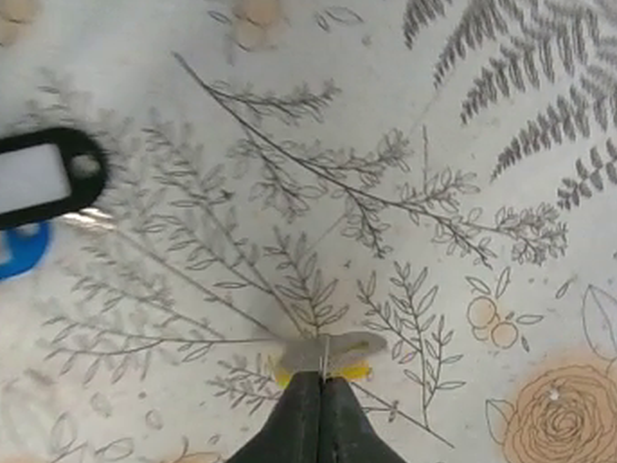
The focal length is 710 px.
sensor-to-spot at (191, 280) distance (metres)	0.195
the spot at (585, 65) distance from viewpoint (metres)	0.197
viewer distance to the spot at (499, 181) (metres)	0.200
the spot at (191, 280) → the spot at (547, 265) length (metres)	0.103
